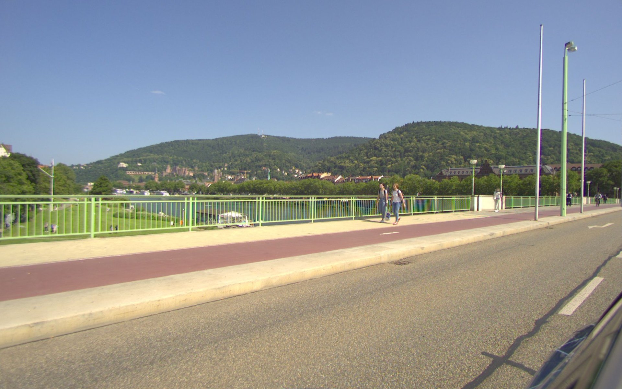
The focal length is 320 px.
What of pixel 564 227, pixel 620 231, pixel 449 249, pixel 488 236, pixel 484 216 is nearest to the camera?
pixel 449 249

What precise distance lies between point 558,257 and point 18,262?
1122 centimetres

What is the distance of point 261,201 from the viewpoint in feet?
36.8

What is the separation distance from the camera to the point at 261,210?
11.2 meters

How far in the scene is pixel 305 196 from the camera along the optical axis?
12462 mm

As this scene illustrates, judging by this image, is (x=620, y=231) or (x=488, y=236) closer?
(x=488, y=236)

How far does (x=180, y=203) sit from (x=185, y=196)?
0.23 m

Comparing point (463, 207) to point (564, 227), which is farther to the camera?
point (463, 207)

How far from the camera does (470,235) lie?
10.2 metres

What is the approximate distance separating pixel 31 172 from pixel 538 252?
9846 cm

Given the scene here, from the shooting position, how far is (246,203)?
10.8 metres

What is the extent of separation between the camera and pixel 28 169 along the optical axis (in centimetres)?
7516

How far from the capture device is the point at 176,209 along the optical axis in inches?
367

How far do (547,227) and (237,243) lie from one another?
48.4ft

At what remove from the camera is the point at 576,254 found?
8044 millimetres

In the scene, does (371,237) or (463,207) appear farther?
(463,207)

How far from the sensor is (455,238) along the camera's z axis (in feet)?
30.9

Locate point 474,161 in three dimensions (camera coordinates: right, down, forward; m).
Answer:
(11.68, -1.96, 22.44)

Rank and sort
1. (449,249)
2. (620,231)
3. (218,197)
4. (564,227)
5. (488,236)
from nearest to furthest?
(449,249) → (218,197) → (488,236) → (620,231) → (564,227)

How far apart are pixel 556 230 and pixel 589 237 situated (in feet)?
6.87

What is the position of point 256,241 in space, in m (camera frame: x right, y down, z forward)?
(-1.27, 1.23, 8.09)

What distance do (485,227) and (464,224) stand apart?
0.85 meters

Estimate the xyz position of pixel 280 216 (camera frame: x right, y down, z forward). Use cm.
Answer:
(-98, 90, 1173)
